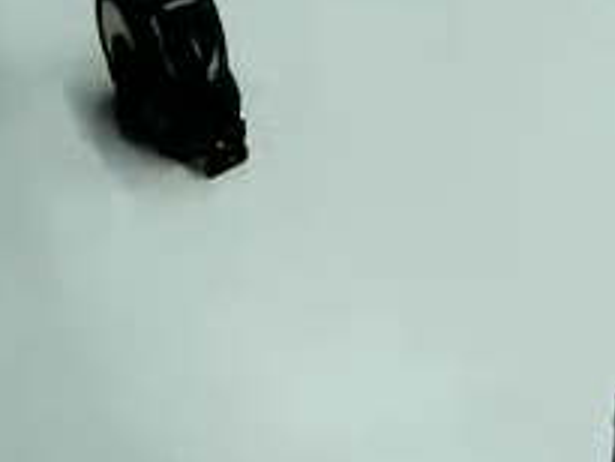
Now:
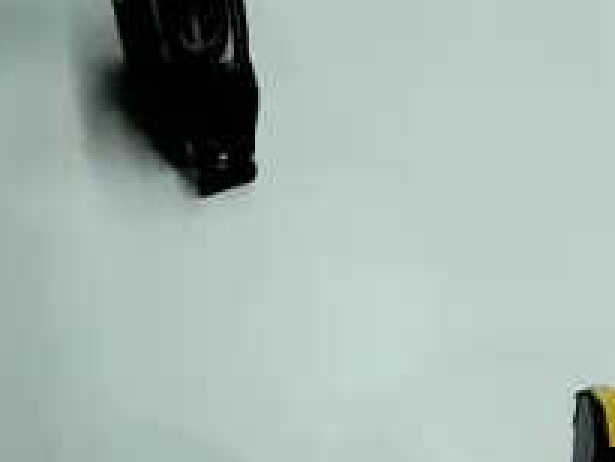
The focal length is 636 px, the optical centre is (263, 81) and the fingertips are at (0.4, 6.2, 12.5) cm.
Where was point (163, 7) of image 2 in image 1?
[165, 31]
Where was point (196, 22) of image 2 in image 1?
[195, 40]
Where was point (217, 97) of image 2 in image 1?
[208, 100]
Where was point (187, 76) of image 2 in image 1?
[184, 87]
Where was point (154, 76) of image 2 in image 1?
[160, 88]
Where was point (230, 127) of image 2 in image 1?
[222, 120]
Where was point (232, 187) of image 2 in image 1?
[232, 167]
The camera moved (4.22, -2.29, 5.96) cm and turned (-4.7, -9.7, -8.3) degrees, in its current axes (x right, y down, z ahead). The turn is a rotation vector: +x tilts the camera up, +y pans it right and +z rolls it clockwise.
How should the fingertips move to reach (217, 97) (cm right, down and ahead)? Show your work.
Match in image 1: (208, 100)
Lens distortion: small
Corrected for the turn = (208, 100) rotated by (4.7, 9.7, 8.3) degrees = (317, 48)
Parallax in x = 317 - 217 = 100 px
Pixels from centre = 317 - 263 = 54 px
Depth = (focal length * move right - pixels from centre * move ahead) / parallax = (636 * 4.22 - 54 * 5.96) / 100 = (2683.92 - 321.84) / 100 = 2362.08 / 100 = 23.6 cm
Right of the camera = (x - centre x) * depth / focal length = (217 - 263) * 23.6 / 636 = -1.7 cm
Down from the camera = (y - centre y) * depth / focal length = (97 - 81) * 23.6 / 636 = 0.6 cm
Offset = (right, down, depth) - fingertips = (-1.7, 0.6, 23.6) - (0.4, 6.2, 12.5) = (-2.1, -5.6, 11.1) cm
Would closing now pinch that exact spot? no
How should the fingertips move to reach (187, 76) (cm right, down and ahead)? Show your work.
Match in image 1: (184, 87)
Lens distortion: small
Corrected for the turn = (184, 87) rotated by (4.7, 9.7, 8.3) degrees = (295, 31)
Parallax in x = 295 - 187 = 108 px
Pixels from centre = 295 - 263 = 32 px
Depth = (focal length * move right - pixels from centre * move ahead) / parallax = (636 * 4.22 - 32 * 5.96) / 108 = (2683.92 - 190.72) / 108 = 2493.2 / 108 = 23.1 cm
Right of the camera = (x - centre x) * depth / focal length = (187 - 263) * 23.1 / 636 = -2.8 cm
Down from the camera = (y - centre y) * depth / focal length = (76 - 81) * 23.1 / 636 = -0.2 cm
Offset = (right, down, depth) - fingertips = (-2.8, -0.2, 23.1) - (0.4, 6.2, 12.5) = (-3.2, -6.4, 10.6) cm
Would closing now pinch that exact spot? no
